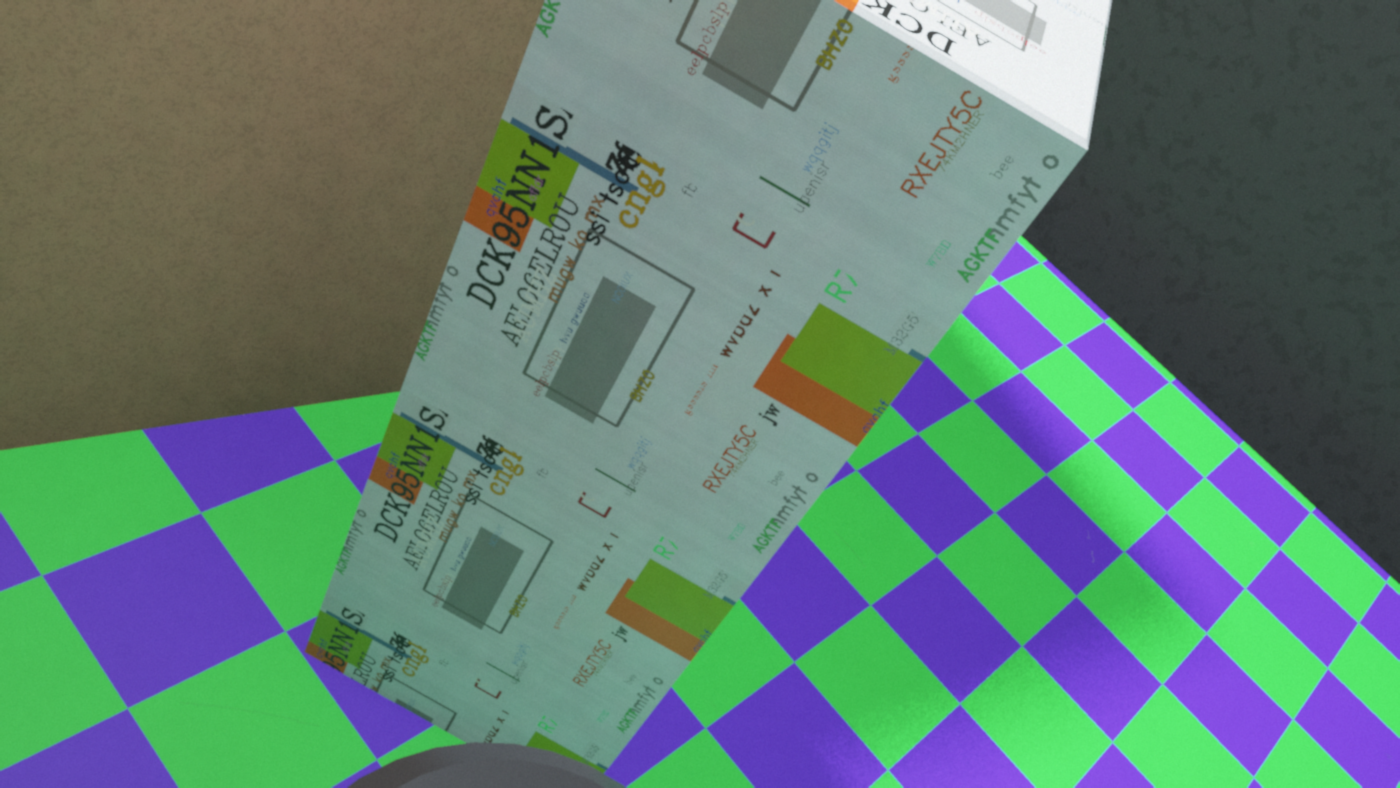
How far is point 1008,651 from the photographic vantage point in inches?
14.72

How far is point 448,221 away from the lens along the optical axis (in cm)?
30.0

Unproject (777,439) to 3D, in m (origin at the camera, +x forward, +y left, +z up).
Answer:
(0.201, -0.013, -0.007)

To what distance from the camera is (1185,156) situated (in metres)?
0.551

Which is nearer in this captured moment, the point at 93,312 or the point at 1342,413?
the point at 93,312

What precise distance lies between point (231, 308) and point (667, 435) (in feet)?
0.431

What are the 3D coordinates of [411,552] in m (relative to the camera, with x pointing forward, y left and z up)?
(0.248, 0.057, -0.032)

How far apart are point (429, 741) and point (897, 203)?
0.175m

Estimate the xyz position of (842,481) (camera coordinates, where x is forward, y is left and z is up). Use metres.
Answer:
(0.394, -0.045, -0.028)

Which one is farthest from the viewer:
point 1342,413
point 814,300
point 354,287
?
point 1342,413

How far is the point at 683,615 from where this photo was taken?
23.4 cm

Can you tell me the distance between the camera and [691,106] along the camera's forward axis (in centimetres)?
17.1

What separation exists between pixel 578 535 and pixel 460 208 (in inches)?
4.12

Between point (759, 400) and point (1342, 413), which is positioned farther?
point (1342, 413)

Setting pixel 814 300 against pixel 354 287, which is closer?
pixel 814 300

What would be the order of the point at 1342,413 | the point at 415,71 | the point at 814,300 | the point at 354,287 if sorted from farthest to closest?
the point at 1342,413 > the point at 354,287 > the point at 415,71 > the point at 814,300

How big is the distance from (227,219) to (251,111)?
2.9 centimetres

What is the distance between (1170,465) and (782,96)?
359mm

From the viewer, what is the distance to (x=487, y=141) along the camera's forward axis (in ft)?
0.937

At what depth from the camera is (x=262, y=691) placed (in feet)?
0.893

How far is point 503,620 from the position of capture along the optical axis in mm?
252

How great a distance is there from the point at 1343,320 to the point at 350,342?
1.375 feet

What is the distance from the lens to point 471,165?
28.9 centimetres
